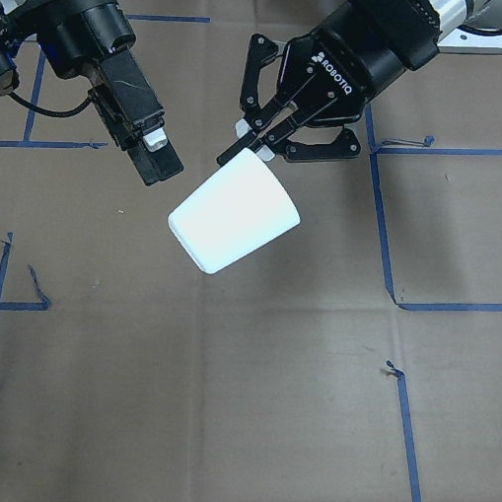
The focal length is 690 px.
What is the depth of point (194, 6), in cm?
110.1
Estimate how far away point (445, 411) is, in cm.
80.3
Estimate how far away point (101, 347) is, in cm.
82.4
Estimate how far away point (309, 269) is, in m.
0.889
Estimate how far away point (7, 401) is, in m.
0.790
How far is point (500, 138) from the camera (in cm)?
100.2
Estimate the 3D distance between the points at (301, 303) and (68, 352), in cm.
28.9
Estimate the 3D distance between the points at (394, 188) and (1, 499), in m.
0.614
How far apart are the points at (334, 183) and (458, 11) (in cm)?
43.5
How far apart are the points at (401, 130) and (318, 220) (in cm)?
19.7
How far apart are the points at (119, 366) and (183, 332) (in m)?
0.085
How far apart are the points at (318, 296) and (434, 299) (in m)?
0.149
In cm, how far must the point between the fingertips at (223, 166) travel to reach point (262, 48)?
9.8
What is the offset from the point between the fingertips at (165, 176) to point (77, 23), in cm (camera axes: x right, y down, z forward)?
-6.2, -11.8, -5.2
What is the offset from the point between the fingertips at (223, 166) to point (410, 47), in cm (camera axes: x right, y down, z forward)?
13.2, -7.7, -7.6
